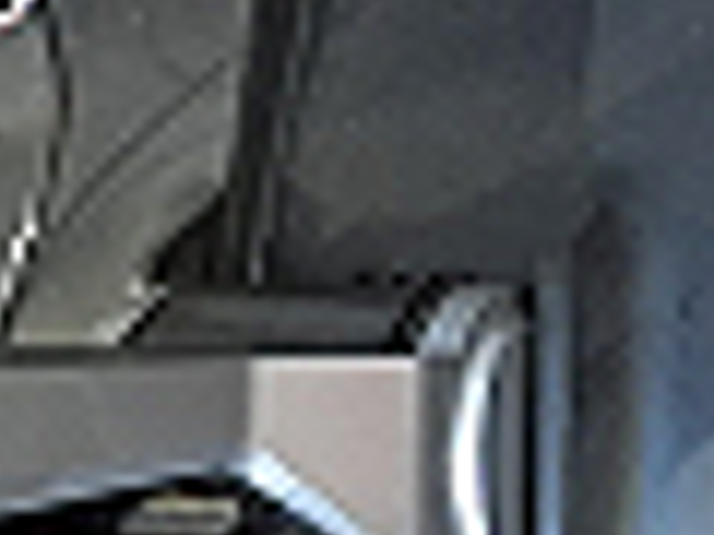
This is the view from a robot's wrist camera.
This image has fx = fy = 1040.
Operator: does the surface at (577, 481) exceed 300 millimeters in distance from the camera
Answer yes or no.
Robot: yes
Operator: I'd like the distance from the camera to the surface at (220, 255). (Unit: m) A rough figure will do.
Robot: I'd estimate 0.54 meters.
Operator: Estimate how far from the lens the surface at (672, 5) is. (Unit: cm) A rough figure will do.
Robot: Looks like 43 centimeters.
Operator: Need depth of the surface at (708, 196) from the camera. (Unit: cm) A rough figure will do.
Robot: It's about 40 centimeters away.
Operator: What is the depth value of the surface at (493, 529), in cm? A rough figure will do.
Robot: 38 centimeters.
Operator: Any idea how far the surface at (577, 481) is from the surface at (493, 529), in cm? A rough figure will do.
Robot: 5 centimeters
